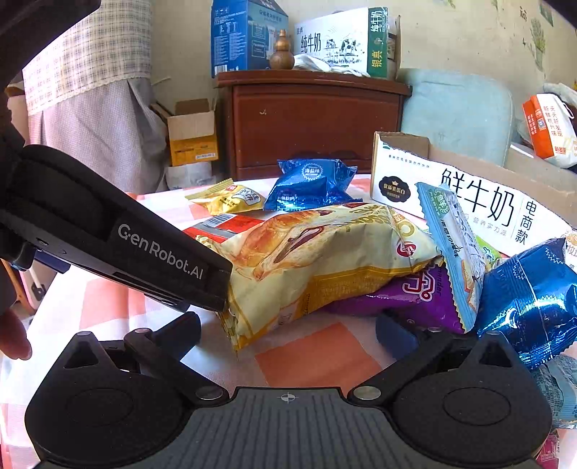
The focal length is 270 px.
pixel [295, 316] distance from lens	12 cm
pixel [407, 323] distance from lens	10 cm
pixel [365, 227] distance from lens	12 cm
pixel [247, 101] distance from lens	50 cm
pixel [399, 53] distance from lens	49 cm
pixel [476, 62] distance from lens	90 cm
